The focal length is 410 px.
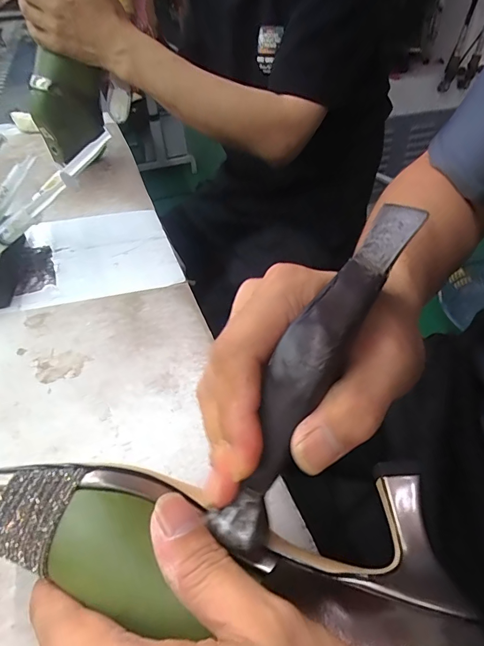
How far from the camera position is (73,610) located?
14.6 cm

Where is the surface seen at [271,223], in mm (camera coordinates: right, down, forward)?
(55, -184, 754)

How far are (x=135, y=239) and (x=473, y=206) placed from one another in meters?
0.343

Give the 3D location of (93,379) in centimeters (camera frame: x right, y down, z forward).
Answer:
(-11.6, 4.4, 31.8)

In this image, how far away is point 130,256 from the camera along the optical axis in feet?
1.459

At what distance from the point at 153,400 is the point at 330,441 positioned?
180 mm

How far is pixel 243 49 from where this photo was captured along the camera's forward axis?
2.214ft

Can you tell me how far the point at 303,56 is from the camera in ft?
1.817

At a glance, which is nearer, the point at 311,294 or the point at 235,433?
the point at 235,433

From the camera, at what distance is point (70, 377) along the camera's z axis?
320 mm

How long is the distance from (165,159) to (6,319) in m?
2.235

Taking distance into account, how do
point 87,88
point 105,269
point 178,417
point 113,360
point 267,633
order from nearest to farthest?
point 267,633, point 178,417, point 113,360, point 105,269, point 87,88

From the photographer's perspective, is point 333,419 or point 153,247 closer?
point 333,419

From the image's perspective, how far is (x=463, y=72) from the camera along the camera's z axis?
1351mm

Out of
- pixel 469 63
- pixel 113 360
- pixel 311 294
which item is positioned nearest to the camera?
pixel 311 294

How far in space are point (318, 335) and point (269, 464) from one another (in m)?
0.056

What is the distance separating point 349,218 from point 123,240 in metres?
0.492

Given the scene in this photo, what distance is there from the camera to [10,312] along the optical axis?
0.379 metres

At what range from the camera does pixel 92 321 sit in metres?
0.366

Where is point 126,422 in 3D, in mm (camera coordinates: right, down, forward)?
(-82, 70, 287)

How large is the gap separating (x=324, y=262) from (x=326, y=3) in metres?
0.411

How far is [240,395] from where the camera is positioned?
157 millimetres

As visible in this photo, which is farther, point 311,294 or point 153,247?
point 153,247
